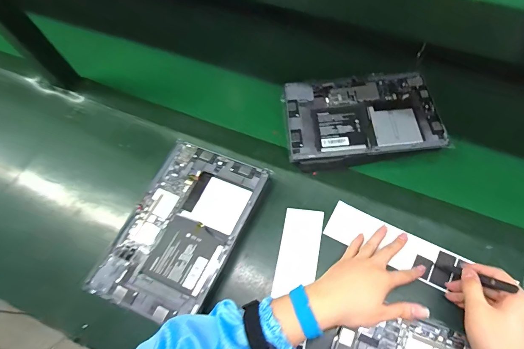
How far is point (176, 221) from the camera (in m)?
0.452
